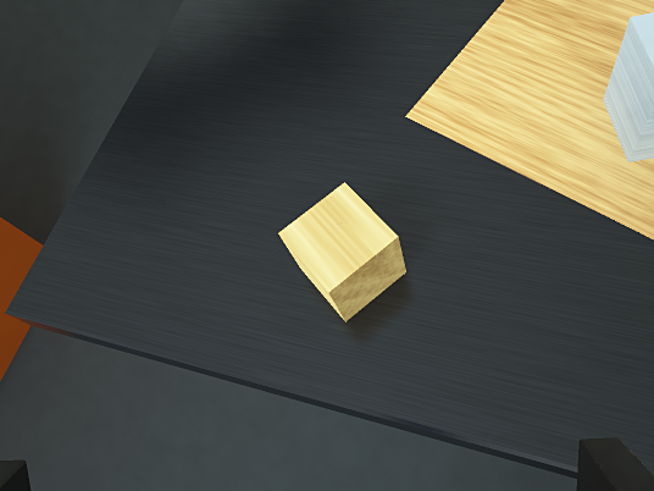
Can you measure the surface at x=639, y=301 to the block at pixel x=345, y=250? [cm] Digits only.
15.3
So which is further, the surface at x=248, y=131 or the block at pixel x=345, y=250?
surface at x=248, y=131
Distance of the surface at x=107, y=453 from the lens? [cm] Digits only.
126.0
What's the camera depth reading for the surface at x=646, y=150? [cm] Digits only.
30.1
